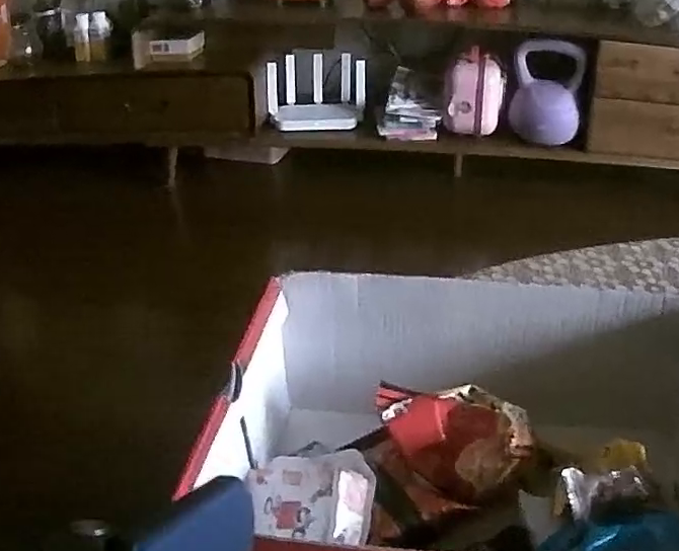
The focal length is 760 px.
The camera depth at the spot at x=283, y=66 is 7 ft.
Behind the spot at x=8, y=400, at a greater camera distance, sits the spot at x=429, y=260, by 1 ft.
The camera depth at the spot at x=365, y=248 is 6 ft.
The straight-line distance between the spot at x=283, y=66 and the spot at x=429, y=260 is 2 ft.
